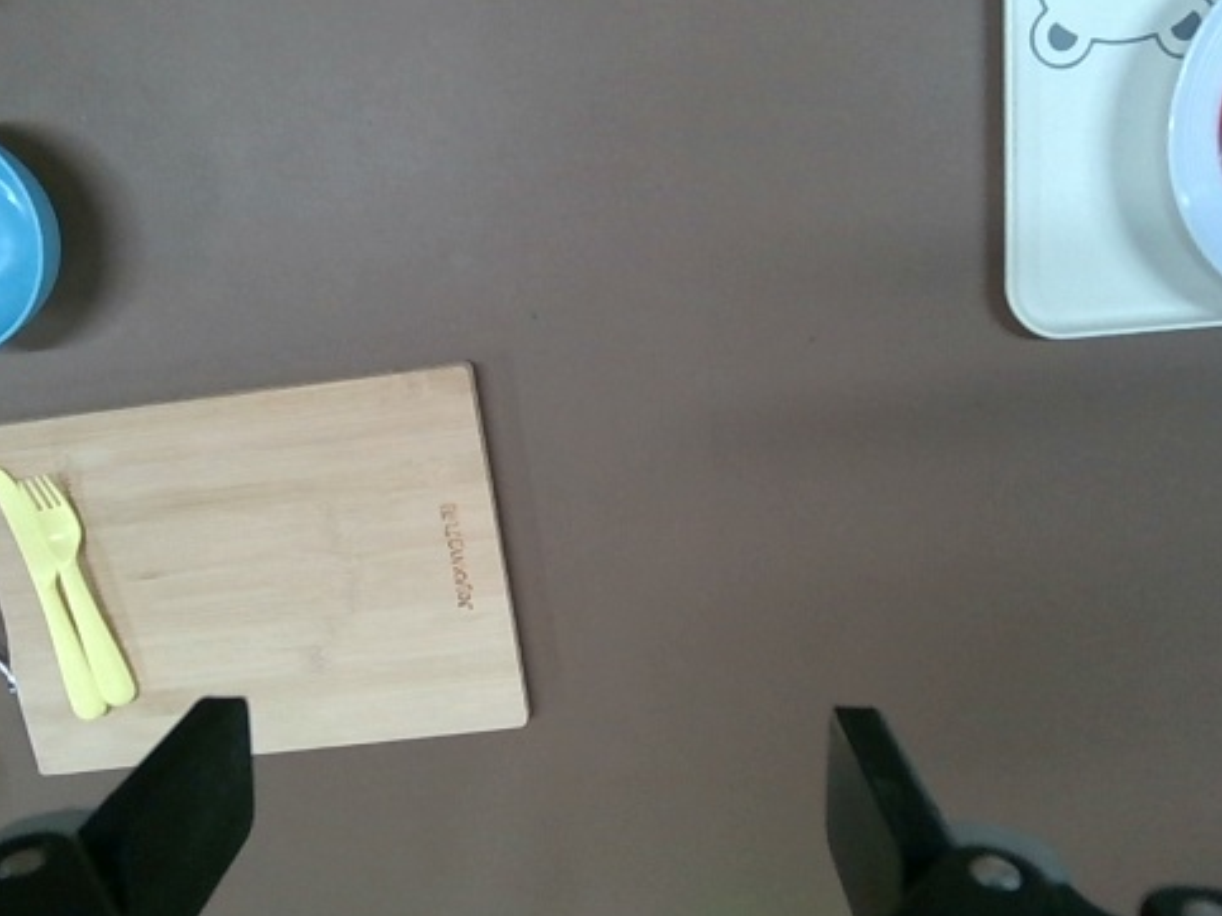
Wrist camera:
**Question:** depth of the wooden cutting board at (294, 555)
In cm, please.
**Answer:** 61.0 centimetres.

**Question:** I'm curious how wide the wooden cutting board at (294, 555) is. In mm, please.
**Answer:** 322 millimetres.

